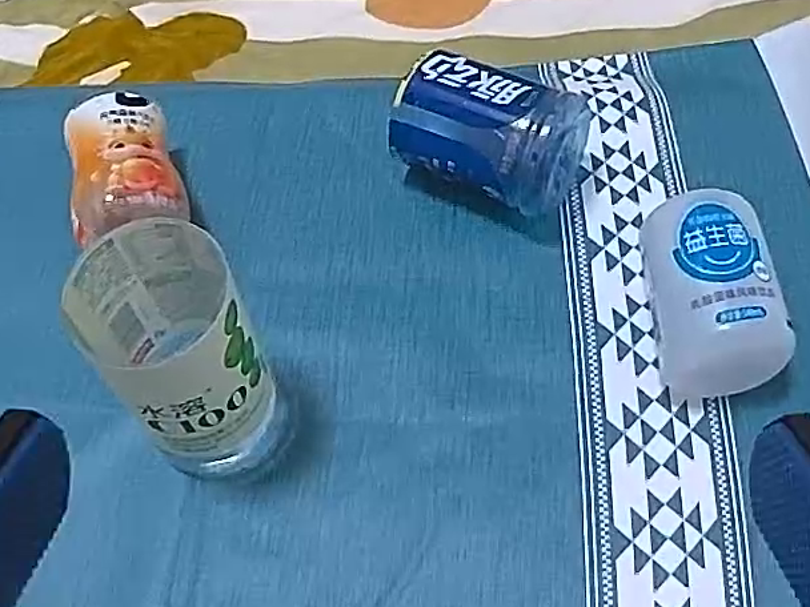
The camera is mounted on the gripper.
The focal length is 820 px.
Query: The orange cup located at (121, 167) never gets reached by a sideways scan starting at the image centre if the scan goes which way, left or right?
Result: Right
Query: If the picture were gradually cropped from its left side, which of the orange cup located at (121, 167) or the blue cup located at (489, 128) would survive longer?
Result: The blue cup
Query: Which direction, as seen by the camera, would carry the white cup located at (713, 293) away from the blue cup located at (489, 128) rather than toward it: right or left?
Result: Right
